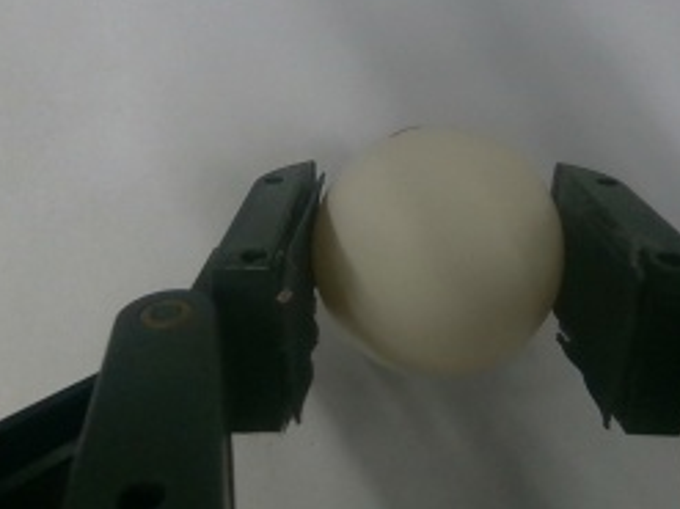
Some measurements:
Q: In this image, is the off-white ball narrower than 1 cm?
A: nope
